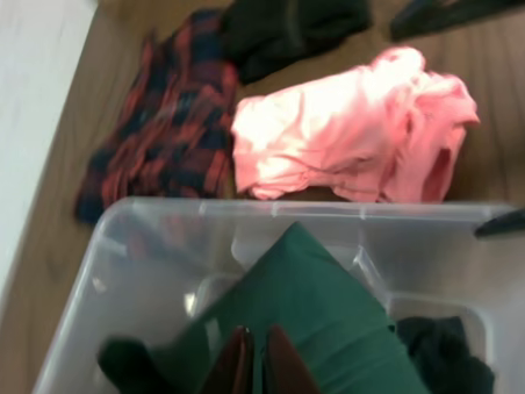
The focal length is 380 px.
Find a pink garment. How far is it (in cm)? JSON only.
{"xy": [358, 133], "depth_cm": 32.7}
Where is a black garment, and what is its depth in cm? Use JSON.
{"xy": [275, 30], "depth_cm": 43.2}
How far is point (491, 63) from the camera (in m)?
0.35
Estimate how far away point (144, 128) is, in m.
0.45
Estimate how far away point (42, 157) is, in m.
0.58
